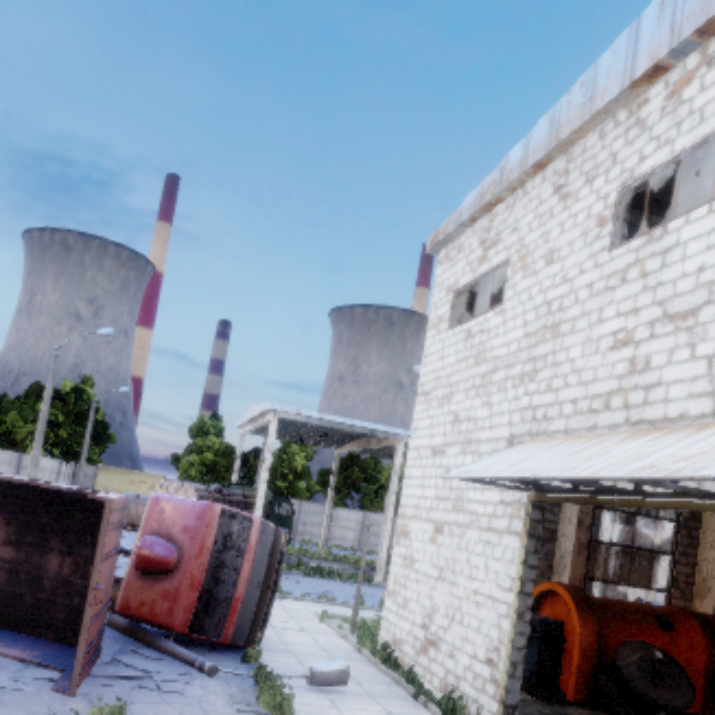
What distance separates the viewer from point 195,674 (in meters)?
12.6

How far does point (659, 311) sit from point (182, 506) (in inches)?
392

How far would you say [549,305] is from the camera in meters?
13.4

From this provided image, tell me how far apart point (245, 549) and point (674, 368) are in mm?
9559

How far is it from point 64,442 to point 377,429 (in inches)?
1114

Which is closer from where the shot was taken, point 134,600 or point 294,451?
point 134,600

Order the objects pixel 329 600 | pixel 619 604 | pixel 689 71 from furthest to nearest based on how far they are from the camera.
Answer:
1. pixel 329 600
2. pixel 619 604
3. pixel 689 71

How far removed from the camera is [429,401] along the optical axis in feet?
59.4

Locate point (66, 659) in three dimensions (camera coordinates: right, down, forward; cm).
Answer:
(-520, 541, 1161)

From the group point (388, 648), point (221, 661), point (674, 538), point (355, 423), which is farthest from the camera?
point (355, 423)

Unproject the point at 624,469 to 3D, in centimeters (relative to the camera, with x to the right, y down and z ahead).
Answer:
(296, 130, 793)

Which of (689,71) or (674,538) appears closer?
(689,71)

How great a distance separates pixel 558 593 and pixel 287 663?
20.7 ft

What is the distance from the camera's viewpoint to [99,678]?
36.4ft

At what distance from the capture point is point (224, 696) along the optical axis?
11.5m

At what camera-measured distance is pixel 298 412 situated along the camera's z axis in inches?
1400

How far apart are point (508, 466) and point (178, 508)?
758 cm

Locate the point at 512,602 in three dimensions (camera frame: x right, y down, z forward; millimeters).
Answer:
(2712, 4363, 12046)

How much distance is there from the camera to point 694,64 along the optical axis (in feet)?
36.6

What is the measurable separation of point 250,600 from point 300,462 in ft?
163

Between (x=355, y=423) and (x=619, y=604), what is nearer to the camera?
(x=619, y=604)

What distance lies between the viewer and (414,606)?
15999 mm

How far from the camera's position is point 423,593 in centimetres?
1570
